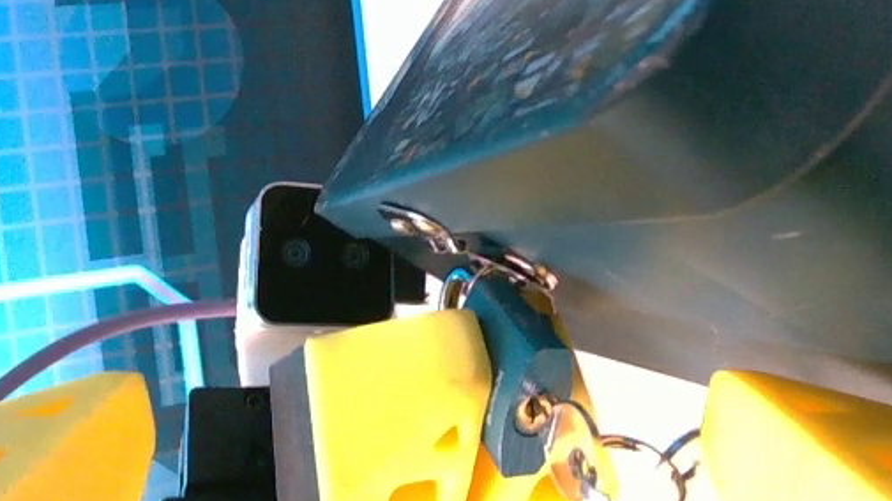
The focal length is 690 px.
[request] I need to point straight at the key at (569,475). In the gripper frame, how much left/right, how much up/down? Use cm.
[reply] Right 2.5 cm; down 3.1 cm.
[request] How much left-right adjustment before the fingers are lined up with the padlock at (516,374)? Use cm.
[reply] Right 1.5 cm.
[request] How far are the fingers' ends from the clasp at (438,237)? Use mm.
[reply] About 38 mm.
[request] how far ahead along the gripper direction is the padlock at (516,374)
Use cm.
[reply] About 1.5 cm.
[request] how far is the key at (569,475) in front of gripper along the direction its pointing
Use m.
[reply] About 0.013 m.
